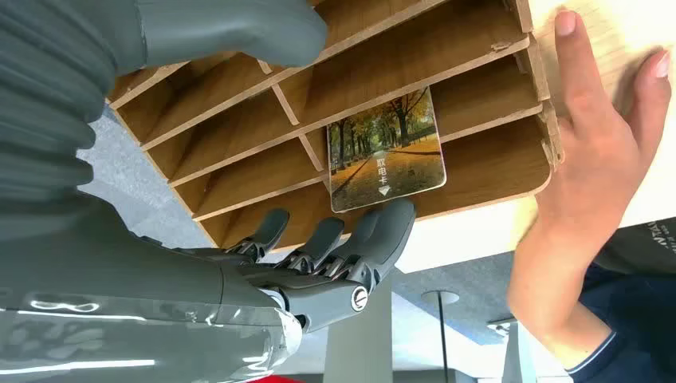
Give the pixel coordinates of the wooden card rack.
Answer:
(477, 48)

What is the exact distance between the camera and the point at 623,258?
0.510m
